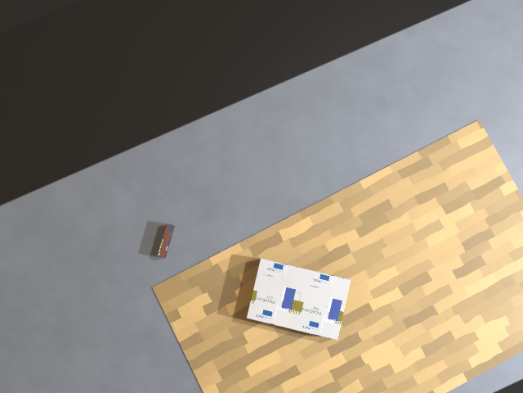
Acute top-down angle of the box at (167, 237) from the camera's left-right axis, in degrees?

75

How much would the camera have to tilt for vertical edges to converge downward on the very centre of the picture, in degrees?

7

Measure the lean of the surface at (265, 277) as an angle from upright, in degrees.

90

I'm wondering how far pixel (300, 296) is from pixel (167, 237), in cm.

21.4

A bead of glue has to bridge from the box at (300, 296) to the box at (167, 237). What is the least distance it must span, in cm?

13.9

